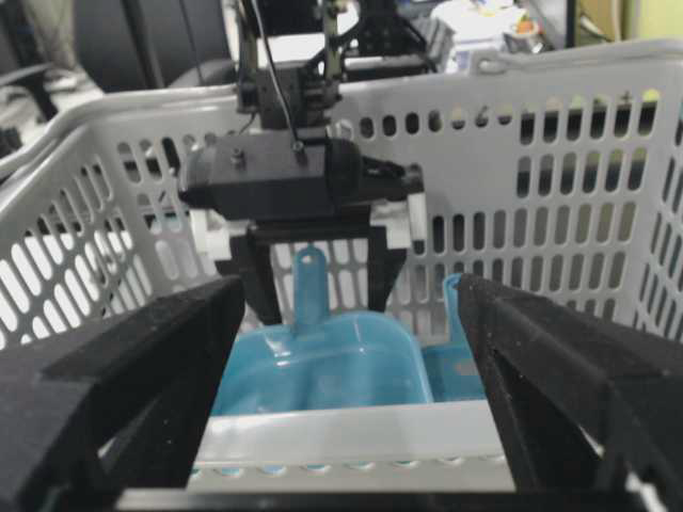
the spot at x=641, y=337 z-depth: 10.4 cm
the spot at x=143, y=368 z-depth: 10.4 cm
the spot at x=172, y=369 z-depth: 11.7 cm
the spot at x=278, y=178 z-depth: 31.8 cm
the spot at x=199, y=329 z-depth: 12.9 cm
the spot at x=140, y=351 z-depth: 10.3 cm
